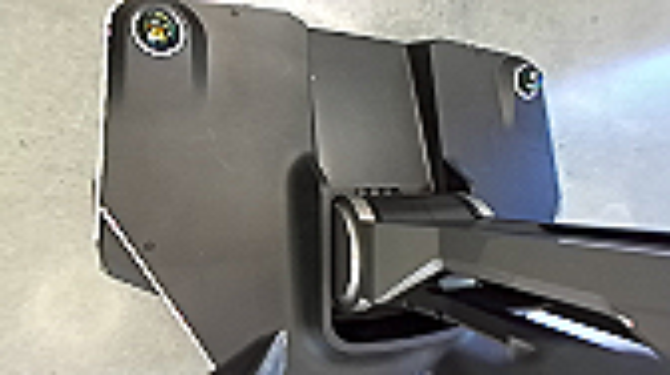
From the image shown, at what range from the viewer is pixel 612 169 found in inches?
44.16

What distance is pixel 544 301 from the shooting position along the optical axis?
27.3 centimetres

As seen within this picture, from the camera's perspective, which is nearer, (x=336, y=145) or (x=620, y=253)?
(x=620, y=253)

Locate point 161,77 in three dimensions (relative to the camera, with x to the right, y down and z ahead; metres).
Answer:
(-0.189, -0.120, 0.394)

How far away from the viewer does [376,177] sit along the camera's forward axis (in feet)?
1.65

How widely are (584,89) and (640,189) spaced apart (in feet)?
1.29

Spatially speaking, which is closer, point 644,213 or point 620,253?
point 620,253

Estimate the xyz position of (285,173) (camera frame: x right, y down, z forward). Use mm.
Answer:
(-58, -16, 421)

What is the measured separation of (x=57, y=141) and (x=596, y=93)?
137.5 cm

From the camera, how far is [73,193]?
0.63 meters

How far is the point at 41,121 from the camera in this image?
0.61m

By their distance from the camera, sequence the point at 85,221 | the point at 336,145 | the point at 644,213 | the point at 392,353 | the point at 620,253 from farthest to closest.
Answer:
1. the point at 644,213
2. the point at 85,221
3. the point at 336,145
4. the point at 392,353
5. the point at 620,253

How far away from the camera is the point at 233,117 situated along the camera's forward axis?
1.365 ft

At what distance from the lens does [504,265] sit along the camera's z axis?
0.793 ft

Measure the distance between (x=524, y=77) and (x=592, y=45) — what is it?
0.76 meters

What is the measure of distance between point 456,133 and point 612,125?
2.995ft

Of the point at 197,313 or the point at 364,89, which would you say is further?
the point at 364,89

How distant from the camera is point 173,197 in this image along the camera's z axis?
383mm

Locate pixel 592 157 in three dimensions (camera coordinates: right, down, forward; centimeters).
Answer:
(77.7, -9.1, 109.2)

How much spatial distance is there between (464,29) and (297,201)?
0.76 m

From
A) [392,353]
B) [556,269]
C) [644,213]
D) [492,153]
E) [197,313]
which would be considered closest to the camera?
[556,269]

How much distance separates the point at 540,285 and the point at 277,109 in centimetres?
32.7

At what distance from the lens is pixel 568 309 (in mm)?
259
